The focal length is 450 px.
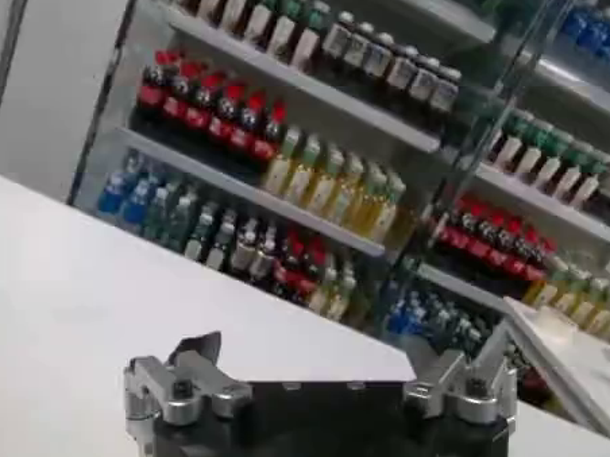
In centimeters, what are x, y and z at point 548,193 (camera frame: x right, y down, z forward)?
(78.9, -11.3, 146.8)

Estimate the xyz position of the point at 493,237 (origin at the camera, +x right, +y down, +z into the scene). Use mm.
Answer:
(611, 31, 1470)

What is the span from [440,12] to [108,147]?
3.376 ft

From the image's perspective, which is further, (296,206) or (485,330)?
(485,330)

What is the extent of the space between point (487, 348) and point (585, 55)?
0.926m

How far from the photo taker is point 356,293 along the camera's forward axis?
1490 mm

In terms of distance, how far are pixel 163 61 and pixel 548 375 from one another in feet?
4.250

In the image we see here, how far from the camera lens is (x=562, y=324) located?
1.189 m

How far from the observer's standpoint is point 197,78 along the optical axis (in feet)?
4.257

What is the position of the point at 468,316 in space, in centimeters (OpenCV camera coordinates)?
(59.0, 31.7, 162.3)

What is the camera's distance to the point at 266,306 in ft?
1.982

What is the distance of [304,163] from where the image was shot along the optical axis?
1.362 metres

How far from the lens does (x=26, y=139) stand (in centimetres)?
186.5

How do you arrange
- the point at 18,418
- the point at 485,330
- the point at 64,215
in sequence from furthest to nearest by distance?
the point at 485,330 > the point at 64,215 > the point at 18,418

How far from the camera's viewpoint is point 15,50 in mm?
1763

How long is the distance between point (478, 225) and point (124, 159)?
3.865ft

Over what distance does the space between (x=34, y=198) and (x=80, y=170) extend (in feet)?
2.336

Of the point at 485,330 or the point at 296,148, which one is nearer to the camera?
the point at 296,148

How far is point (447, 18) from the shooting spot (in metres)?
1.283

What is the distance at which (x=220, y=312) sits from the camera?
0.538m

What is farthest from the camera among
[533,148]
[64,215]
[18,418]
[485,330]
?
[485,330]

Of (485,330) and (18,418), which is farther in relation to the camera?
(485,330)

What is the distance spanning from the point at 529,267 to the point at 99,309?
1420 millimetres
